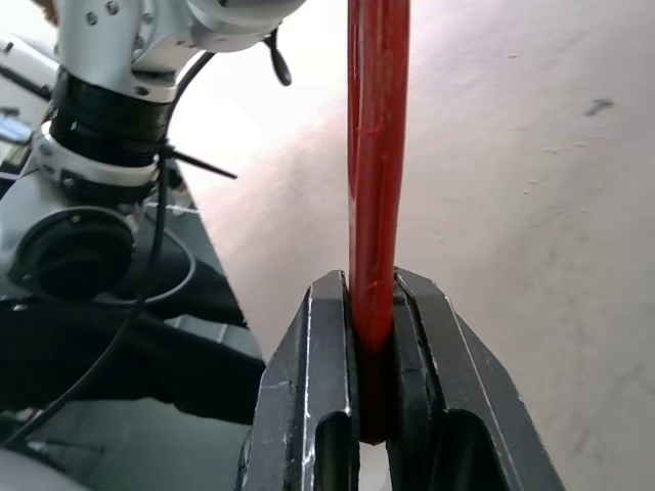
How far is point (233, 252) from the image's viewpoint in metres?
0.286

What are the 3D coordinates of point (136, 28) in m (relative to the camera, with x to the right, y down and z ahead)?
(-0.087, -0.101, 0.189)

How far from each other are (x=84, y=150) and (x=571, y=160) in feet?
0.766

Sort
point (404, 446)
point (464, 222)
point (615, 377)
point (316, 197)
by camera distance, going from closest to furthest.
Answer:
1. point (404, 446)
2. point (615, 377)
3. point (464, 222)
4. point (316, 197)

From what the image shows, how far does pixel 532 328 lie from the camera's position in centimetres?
13.0

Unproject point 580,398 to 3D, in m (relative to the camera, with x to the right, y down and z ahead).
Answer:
(0.073, 0.044, 0.114)

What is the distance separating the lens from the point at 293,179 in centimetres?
27.4

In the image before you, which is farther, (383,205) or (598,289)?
(598,289)

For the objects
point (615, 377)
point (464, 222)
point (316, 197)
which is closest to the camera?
point (615, 377)

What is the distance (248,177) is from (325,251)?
12.7cm

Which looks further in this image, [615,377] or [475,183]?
[475,183]

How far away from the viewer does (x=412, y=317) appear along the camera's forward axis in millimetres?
72

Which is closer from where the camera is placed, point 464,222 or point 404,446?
point 404,446

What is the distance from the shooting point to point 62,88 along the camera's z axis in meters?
0.210

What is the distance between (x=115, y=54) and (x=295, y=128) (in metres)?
0.130

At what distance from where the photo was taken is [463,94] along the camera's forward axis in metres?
0.194

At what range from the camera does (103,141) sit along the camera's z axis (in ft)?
0.725

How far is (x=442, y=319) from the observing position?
0.070 metres

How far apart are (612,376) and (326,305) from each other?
0.300 feet

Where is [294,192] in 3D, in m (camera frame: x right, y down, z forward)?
(-0.018, -0.034, 0.268)

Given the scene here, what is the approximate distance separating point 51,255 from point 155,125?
0.093m

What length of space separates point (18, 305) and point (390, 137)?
1.193 feet

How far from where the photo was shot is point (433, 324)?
6.8 centimetres
